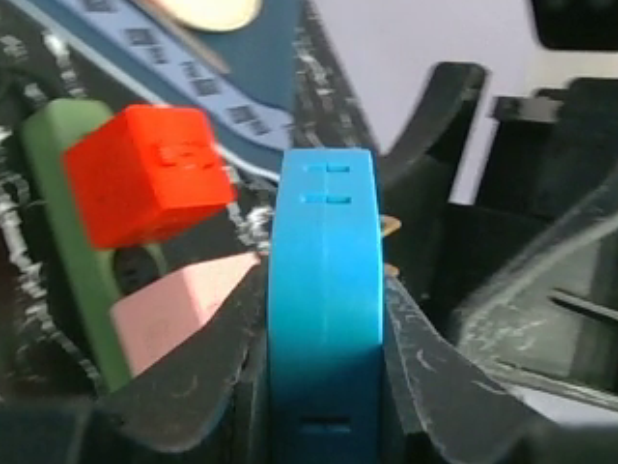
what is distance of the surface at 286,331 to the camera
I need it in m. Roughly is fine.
0.11

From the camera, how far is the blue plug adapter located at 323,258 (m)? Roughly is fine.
0.11

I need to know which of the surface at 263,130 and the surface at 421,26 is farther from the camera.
surface at 421,26

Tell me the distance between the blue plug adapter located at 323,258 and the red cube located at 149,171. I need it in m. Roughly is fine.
0.29

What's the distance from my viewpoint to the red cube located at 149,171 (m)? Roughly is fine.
0.39

